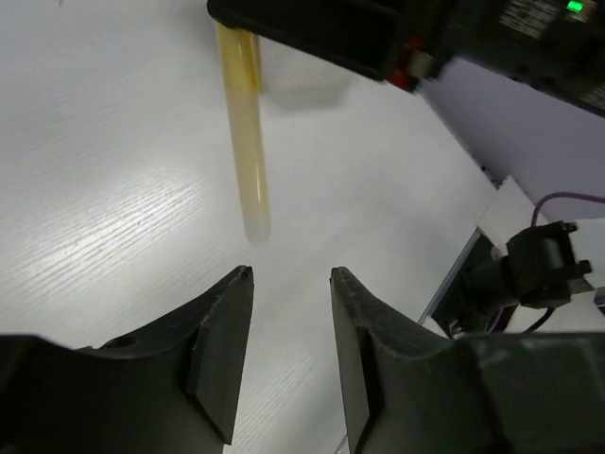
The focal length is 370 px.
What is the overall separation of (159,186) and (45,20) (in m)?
0.196

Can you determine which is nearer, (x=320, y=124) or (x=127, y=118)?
(x=127, y=118)

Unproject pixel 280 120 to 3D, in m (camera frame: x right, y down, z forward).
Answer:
(-0.031, -0.137, 0.455)

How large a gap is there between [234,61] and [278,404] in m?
0.275

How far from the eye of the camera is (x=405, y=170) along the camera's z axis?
1.781 ft

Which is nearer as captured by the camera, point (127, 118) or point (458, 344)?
point (458, 344)

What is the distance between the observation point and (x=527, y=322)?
21.82 inches

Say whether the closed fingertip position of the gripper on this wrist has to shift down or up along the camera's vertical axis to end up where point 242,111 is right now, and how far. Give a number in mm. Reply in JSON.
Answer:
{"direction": "up", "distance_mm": 73}

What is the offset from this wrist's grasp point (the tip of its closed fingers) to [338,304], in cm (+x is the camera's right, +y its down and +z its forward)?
(1.6, 0.5, -3.8)

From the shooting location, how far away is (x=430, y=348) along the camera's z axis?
2.57 inches

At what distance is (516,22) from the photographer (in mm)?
150

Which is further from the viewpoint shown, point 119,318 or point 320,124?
point 320,124

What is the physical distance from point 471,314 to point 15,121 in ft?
1.740

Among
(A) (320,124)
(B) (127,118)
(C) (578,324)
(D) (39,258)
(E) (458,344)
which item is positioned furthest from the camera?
(C) (578,324)

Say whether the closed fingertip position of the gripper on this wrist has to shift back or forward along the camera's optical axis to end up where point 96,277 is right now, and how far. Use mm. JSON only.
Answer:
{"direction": "forward", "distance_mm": 139}

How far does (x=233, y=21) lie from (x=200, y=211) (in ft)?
0.728

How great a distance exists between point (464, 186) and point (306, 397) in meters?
0.441

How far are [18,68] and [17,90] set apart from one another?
0.077 ft

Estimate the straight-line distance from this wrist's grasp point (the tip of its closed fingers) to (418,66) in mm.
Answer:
99

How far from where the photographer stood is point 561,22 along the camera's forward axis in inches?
5.81

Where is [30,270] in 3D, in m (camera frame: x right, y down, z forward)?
(-0.202, 0.028, 0.269)

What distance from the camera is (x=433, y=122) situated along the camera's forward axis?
0.639 meters

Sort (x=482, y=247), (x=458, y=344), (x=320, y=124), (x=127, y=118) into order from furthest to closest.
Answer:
(x=482, y=247) → (x=320, y=124) → (x=127, y=118) → (x=458, y=344)

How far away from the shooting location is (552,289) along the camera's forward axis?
1.287 ft

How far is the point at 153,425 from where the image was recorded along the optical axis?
0.061 m

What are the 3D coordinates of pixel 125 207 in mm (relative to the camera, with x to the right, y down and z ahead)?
(-157, -21, 321)

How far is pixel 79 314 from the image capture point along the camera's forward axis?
0.898ft
